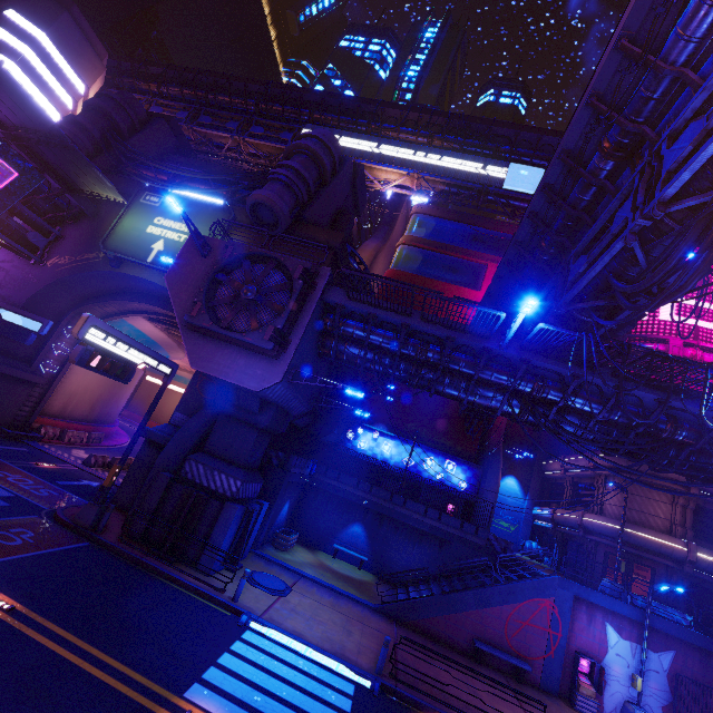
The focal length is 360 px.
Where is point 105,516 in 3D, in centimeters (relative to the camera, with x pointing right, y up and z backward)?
(-1001, -637, -1420)

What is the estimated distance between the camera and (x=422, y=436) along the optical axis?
3319cm

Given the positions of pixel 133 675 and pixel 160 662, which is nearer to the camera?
pixel 133 675

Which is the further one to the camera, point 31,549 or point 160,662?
point 31,549

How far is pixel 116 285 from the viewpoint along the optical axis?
2500cm

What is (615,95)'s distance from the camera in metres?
10.8

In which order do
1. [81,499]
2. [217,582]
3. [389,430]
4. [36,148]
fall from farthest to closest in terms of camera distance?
[389,430], [36,148], [81,499], [217,582]

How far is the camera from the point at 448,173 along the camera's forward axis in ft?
135

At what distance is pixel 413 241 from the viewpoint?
4084cm

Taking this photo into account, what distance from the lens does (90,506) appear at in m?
14.4

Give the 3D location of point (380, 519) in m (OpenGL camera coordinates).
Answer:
(1.65, -11.25, -24.58)

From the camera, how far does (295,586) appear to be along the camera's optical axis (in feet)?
54.2

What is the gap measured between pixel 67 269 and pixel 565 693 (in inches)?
1420

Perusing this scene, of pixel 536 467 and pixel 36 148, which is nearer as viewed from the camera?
pixel 36 148

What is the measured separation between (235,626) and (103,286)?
2359 cm

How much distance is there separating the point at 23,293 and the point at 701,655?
1638 inches

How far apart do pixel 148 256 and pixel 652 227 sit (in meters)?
24.9

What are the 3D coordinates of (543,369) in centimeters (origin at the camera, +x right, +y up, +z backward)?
(763, -52, -1457)

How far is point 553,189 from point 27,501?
25066 millimetres

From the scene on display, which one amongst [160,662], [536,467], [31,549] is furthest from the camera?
[536,467]

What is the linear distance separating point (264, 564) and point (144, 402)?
5970 cm

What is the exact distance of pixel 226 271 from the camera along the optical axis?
15.6 meters

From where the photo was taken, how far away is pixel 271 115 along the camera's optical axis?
48719mm
